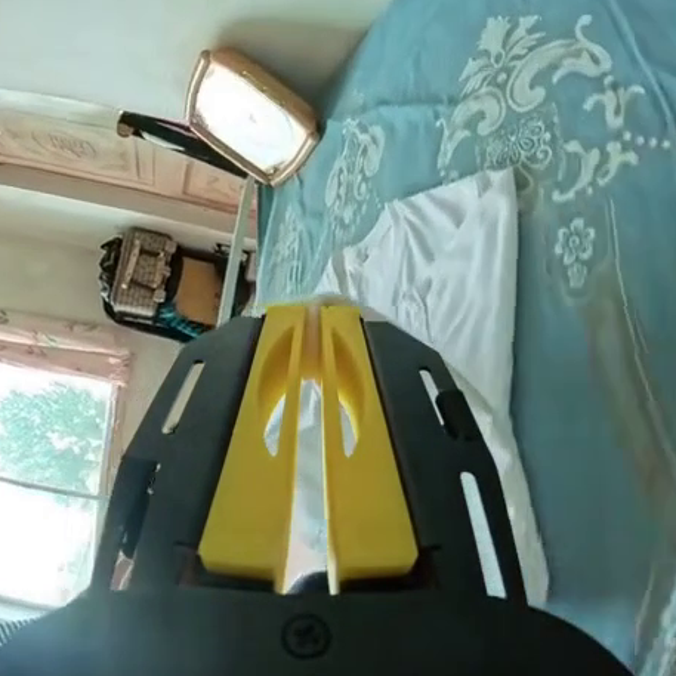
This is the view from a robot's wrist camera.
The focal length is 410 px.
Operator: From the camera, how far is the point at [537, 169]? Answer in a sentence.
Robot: As far as I can tell, the point at [537, 169] is 0.438 metres from the camera.
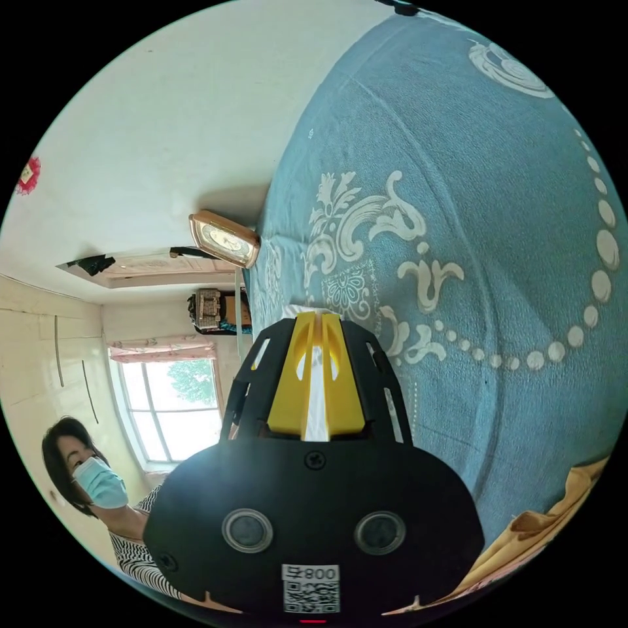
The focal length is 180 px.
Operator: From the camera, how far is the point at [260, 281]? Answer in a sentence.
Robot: As far as I can tell, the point at [260, 281] is 1.066 metres from the camera.
